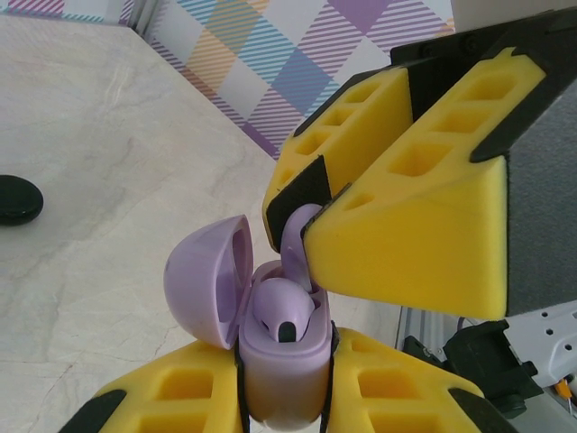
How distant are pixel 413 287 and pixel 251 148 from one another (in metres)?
0.592

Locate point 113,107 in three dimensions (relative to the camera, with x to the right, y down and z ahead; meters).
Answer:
(-0.234, -0.151, 0.483)

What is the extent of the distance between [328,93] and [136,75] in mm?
335

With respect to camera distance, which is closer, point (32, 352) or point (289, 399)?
point (289, 399)

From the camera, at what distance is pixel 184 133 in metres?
0.544

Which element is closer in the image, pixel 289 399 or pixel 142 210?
pixel 289 399

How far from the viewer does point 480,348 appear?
1.222 ft

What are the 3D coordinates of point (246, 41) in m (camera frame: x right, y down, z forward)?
(-0.071, -0.338, 0.678)

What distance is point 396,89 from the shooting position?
4.07 inches

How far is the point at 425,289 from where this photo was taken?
7.0 cm

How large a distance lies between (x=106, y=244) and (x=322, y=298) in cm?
31.4

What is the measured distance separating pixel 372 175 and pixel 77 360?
28.0cm

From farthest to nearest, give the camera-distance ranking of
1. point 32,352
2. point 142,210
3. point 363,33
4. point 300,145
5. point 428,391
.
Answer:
point 363,33
point 142,210
point 32,352
point 300,145
point 428,391

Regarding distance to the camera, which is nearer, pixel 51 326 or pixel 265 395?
pixel 265 395

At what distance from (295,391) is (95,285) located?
0.291m

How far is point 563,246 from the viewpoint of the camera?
0.069 m

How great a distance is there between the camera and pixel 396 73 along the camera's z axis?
0.104 metres

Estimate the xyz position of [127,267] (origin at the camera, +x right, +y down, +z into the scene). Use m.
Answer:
(-0.149, 0.048, 0.337)

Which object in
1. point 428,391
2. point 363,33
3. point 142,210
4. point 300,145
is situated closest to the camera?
point 428,391

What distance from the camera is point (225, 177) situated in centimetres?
53.3

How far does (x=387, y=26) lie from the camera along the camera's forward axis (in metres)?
0.584

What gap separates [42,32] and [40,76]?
115 mm

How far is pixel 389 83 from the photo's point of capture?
102 millimetres
